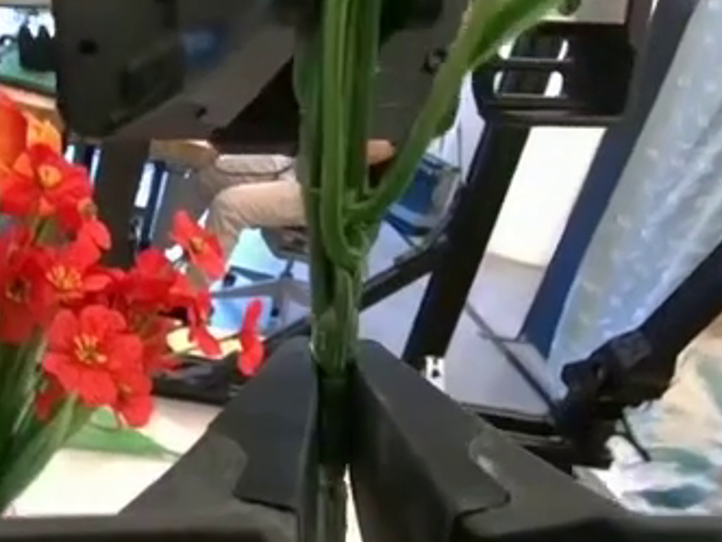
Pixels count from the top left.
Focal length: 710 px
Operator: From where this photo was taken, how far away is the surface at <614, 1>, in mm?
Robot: 183 mm
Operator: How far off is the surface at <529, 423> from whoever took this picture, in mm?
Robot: 902 mm
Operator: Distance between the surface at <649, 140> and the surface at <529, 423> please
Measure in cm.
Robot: 242.7 cm
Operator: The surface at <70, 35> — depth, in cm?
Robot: 14.2 cm
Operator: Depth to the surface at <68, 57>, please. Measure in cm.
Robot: 14.4 cm
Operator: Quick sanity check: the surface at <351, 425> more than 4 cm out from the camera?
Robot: yes
